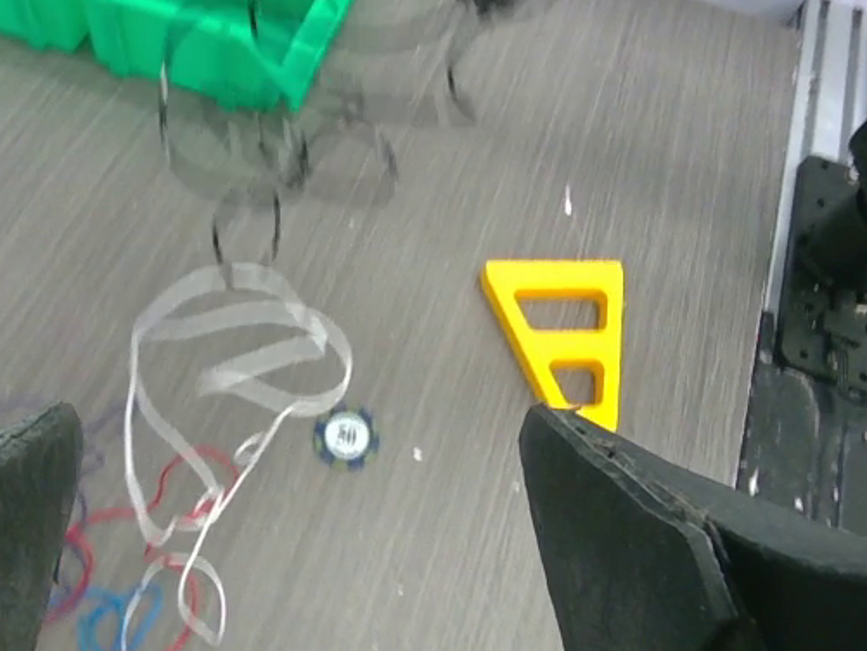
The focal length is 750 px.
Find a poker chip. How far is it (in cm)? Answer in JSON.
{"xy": [345, 435], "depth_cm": 45.8}
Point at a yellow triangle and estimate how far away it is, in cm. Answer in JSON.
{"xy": [513, 279], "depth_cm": 50.3}
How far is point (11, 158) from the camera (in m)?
0.539
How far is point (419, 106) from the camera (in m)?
0.592
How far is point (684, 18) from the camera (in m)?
0.666
